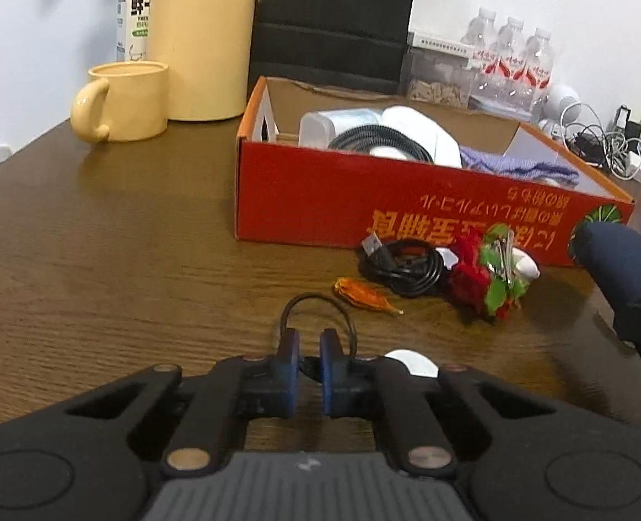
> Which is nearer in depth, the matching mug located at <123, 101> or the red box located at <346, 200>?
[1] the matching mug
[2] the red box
[2]
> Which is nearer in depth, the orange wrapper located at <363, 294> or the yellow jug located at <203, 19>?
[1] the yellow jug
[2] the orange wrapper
[2]
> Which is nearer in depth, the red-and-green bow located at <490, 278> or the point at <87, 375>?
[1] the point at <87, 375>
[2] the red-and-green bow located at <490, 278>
[1]
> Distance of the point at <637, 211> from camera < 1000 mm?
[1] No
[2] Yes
[2]
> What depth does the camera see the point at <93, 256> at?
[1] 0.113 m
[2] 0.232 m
[2]
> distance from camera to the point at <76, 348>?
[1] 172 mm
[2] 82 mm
[1]
